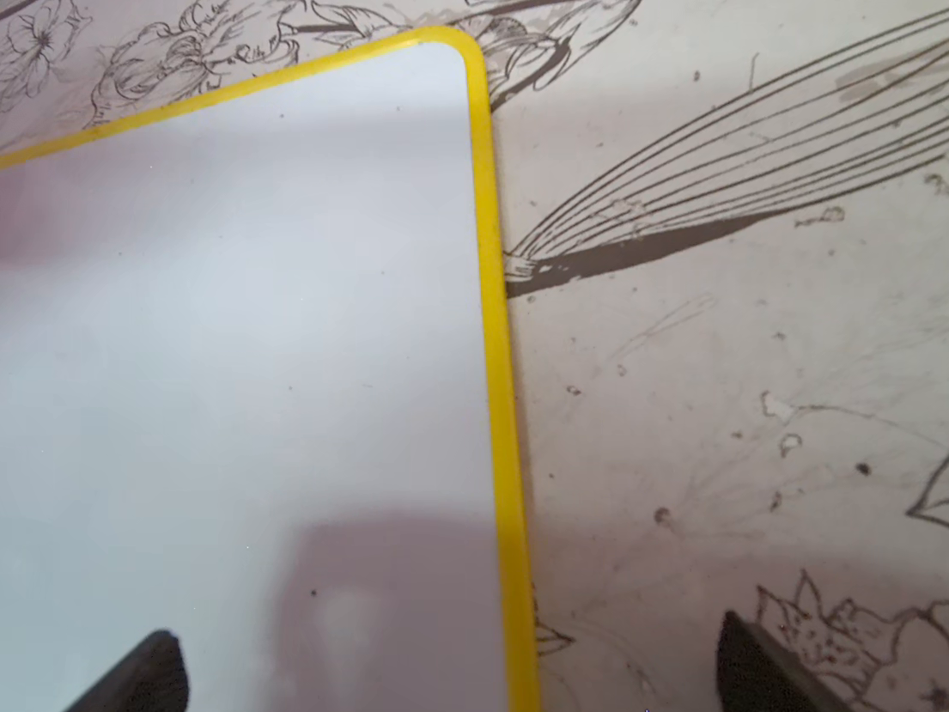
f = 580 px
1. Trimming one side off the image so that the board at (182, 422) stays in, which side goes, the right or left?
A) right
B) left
A
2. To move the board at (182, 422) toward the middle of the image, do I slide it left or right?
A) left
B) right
B
